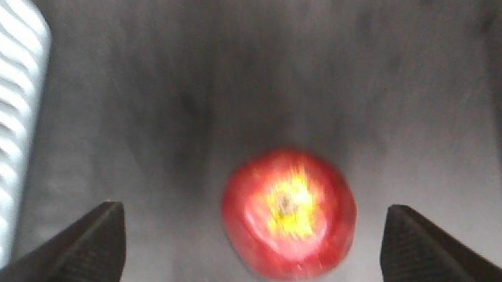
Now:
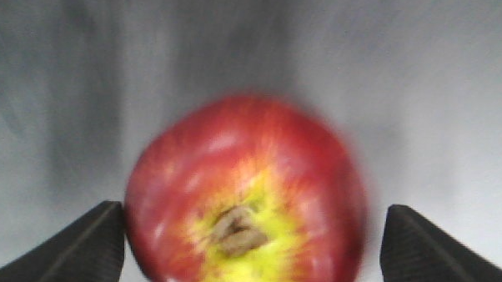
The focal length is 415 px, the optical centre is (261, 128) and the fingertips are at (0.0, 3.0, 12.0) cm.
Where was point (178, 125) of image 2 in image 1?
[254, 160]
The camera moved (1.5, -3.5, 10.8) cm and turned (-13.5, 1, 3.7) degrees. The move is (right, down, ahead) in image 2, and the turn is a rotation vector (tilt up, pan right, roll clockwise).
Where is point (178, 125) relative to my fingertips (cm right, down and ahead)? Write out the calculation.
Same point in image 1: (254, 160)
Lens distortion: small
Corrected for the turn = (254, 160) rotated by (13.5, -1, -3.7) degrees = (246, 62)
Disparity in x = 246 - 178 = 68 px
Pixels from centre = 246 - 261 = -15 px
Depth = (focal length · move right - pixels from centre · move ahead) / disparity = (415 · 1.5 - (-15) · 10.8) / 68 = (622.5 - (-162)) / 68 = 784.5 / 68 = 11.5 cm
Right of the camera = (x - centre x) · depth / focal length = (178 - 261) · 11.5 / 415 = -2.3 cm
Down from the camera = (y - centre y) · depth / focal length = (125 - 128) · 11.5 / 415 = -0.1 cm
From the fingertips = (right, down, depth) - fingertips = (-2.3, -0.1, 11.5) - (0.0, 3.0, 12.0) = (-2.3, -3.1, -0.5) cm
Between the fingers? no
